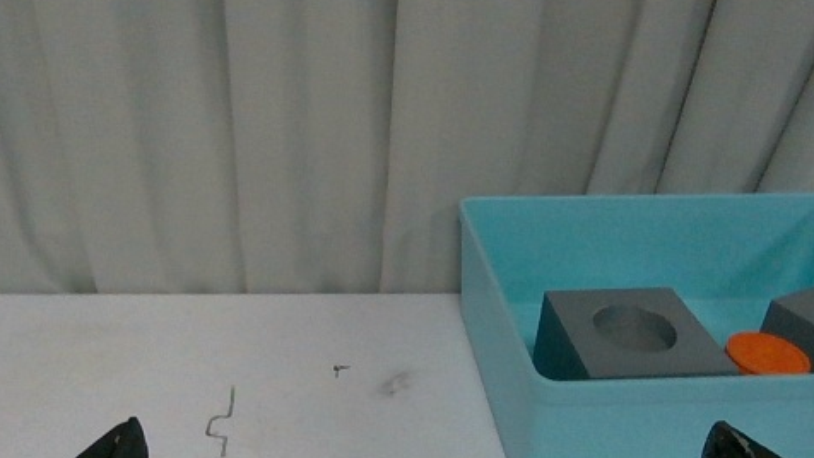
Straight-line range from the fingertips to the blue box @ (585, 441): 30.7 centimetres.
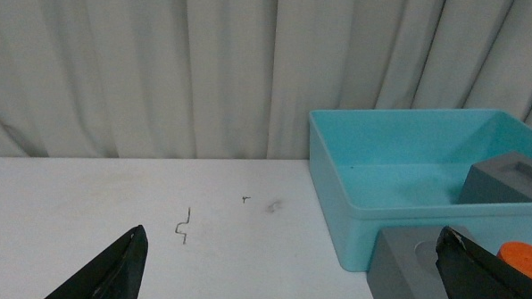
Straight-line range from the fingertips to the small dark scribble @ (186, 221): 40.4 centimetres.
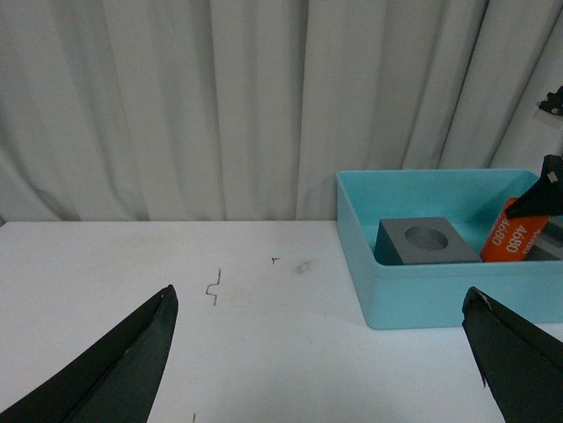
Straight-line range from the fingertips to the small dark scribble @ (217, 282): 40.5 centimetres.
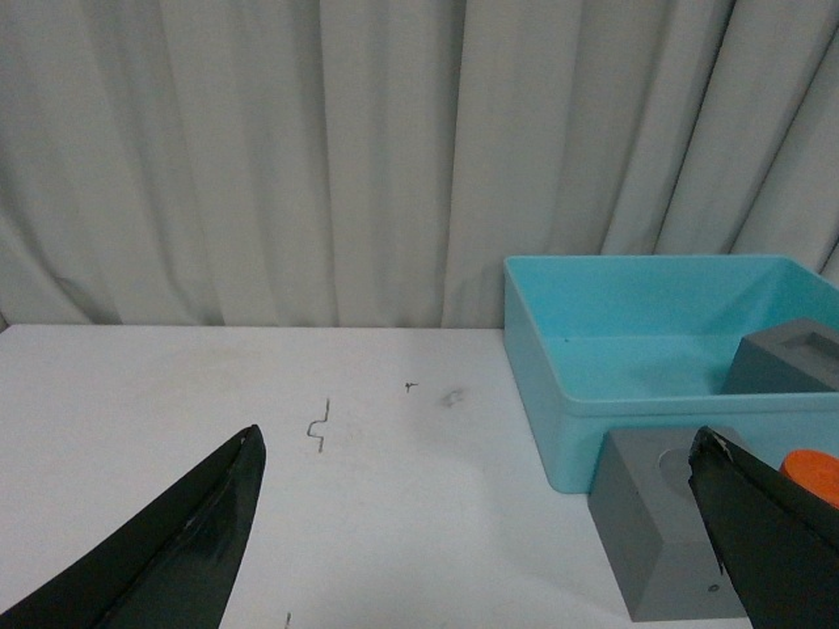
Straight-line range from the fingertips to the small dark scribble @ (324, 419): 40.5 centimetres.
